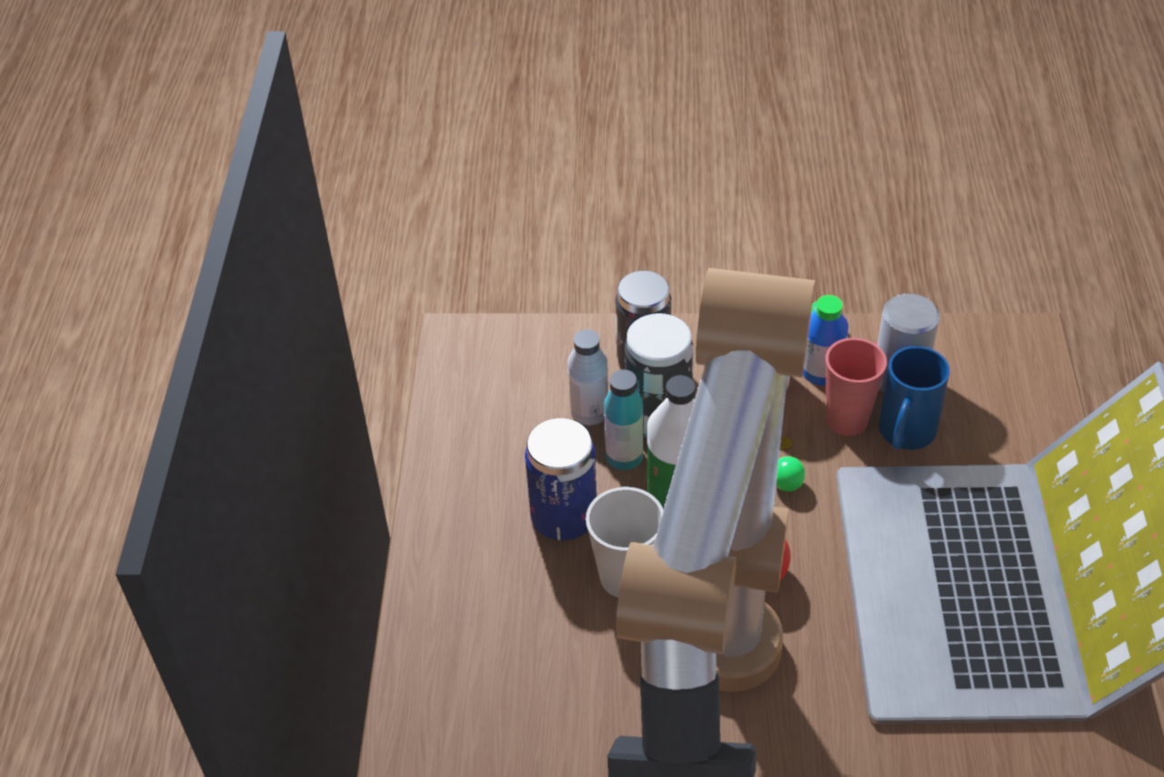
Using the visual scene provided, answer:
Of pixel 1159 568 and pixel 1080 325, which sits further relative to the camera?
pixel 1080 325

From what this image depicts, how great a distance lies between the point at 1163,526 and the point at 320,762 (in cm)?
101.6

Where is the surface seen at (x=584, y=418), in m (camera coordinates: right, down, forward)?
(0.003, 0.036, 1.871)

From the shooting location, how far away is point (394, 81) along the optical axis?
346.1cm

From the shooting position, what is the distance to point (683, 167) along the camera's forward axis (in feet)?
10.606

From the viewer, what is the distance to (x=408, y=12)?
3637mm

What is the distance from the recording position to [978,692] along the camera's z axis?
1604mm

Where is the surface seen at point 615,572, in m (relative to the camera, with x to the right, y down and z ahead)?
(0.036, 0.197, 1.666)

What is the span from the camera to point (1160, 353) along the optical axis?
2842 mm

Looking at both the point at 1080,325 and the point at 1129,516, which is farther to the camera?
the point at 1080,325

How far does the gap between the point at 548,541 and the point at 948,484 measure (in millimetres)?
465

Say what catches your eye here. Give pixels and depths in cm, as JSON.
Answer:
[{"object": "ball", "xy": [789, 474], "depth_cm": 177.4}, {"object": "jar", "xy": [560, 478], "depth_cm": 167.9}]

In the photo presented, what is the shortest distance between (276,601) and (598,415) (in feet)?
1.464

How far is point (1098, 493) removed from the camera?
1.681m

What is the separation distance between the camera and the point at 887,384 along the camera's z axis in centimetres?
179.9

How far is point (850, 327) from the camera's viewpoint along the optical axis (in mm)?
1974

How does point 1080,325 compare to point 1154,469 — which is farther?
point 1080,325

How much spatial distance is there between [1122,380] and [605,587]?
1.463 metres
